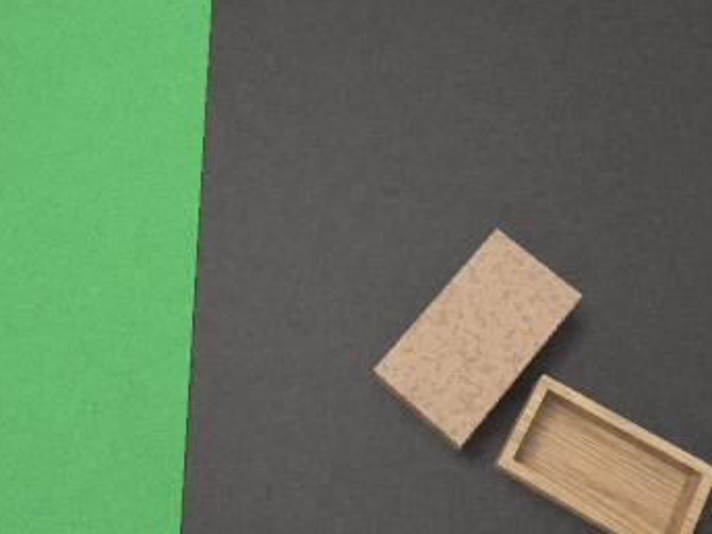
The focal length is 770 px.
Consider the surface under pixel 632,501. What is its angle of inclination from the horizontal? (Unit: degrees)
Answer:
Approximately 0 degrees
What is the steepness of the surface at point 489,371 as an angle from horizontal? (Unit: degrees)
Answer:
Approximately 0 degrees
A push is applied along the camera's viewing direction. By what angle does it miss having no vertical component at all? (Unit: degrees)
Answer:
Approximately 73 degrees
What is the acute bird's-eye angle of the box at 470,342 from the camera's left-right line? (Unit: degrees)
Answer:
Approximately 48 degrees
